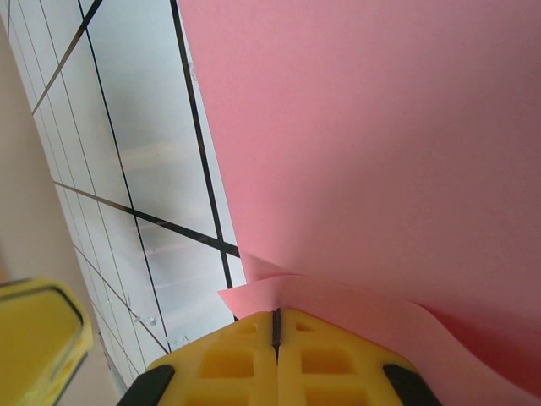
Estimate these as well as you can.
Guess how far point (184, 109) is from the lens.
0.108 meters
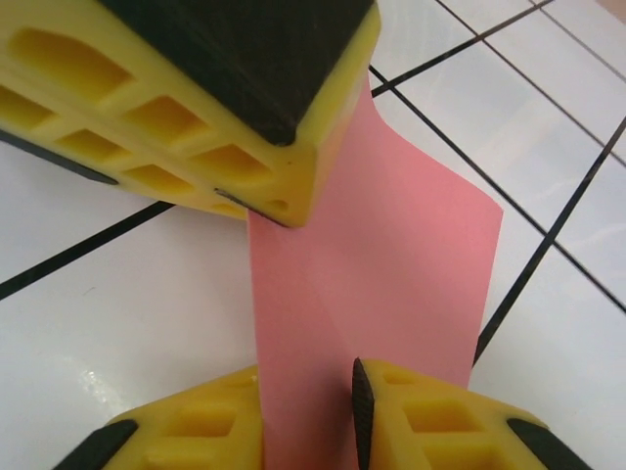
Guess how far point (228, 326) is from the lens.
0.106 meters
